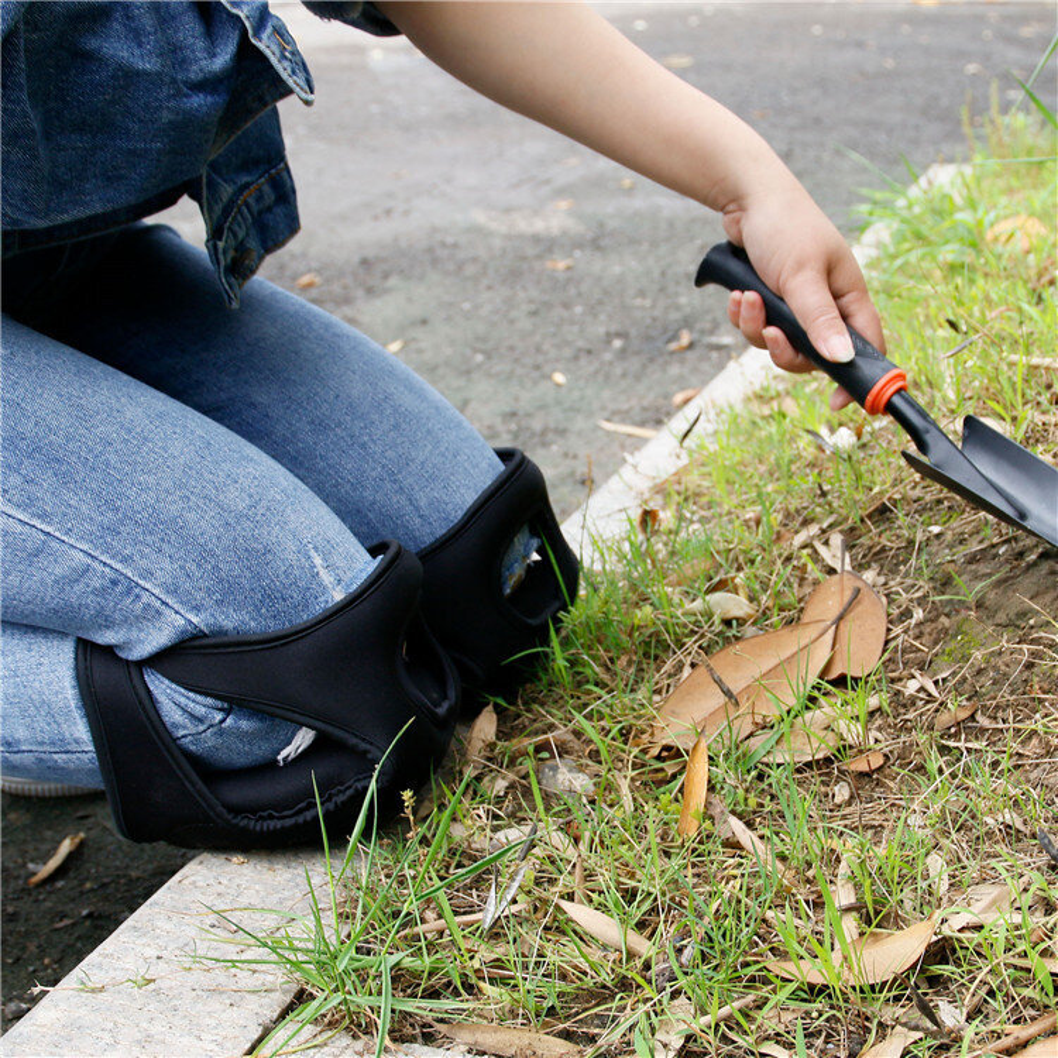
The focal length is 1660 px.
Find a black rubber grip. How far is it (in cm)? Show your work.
Pixel: (783, 318)
Opposite edges: (706, 254), (876, 384)
Size in pixels = sqrt((876 - 706)**2 + (384 - 254)**2) = 214 px
Real size ~ 12.2 cm
Depth = focal length * real size / size in pixels = 1660 * 12.2 / 214 = 94.6 cm
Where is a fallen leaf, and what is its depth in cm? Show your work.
Pixel: (748, 680)
Opposite edges: (648, 739), (832, 634)
Size in pixels = sqrt((832 - 648)**2 + (739 - 634)**2) = 212 px
Real size ~ 11.8 cm
Depth = focal length * real size / size in pixels = 1660 * 11.8 / 212 = 92.4 cm
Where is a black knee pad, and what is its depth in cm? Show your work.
Pixel: (298, 684)
Opposite edges: (103, 777), (450, 665)
Size in pixels = sqrt((450 - 103)**2 + (777 - 665)**2) = 365 px
Real size ~ 19.2 cm
Depth = focal length * real size / size in pixels = 1660 * 19.2 / 365 = 87.3 cm
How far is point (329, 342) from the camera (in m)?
1.047
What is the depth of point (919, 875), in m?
0.799
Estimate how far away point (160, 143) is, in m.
0.883
